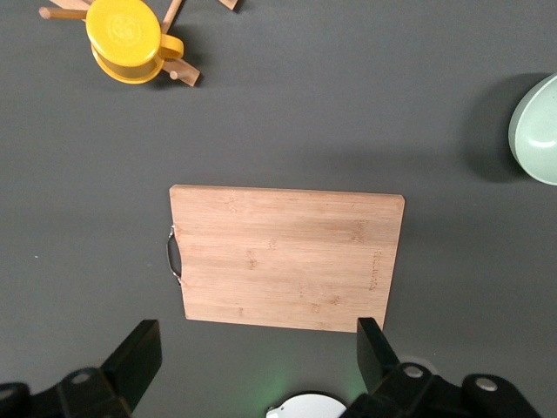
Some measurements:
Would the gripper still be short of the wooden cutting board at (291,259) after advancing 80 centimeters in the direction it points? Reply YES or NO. NO
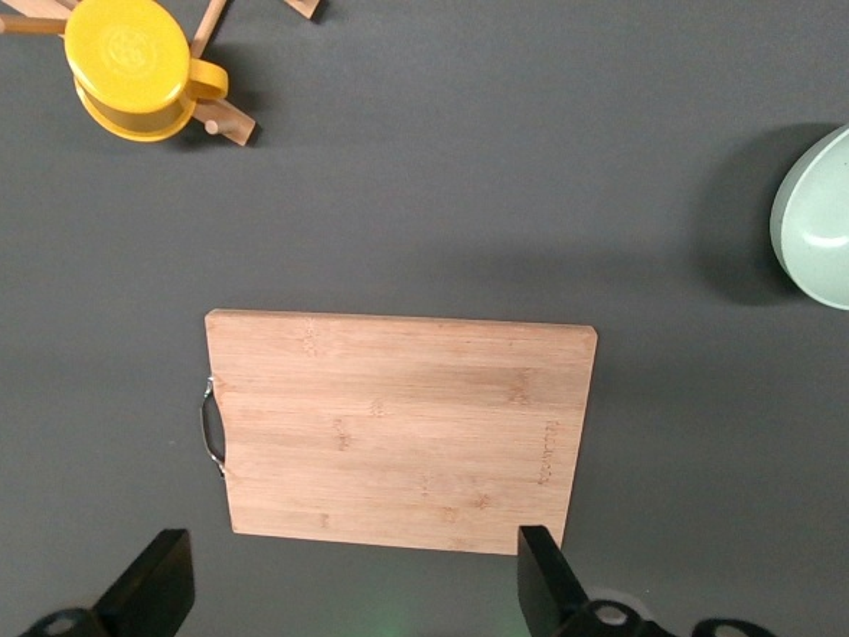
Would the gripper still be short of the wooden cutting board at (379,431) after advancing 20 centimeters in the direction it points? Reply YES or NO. YES
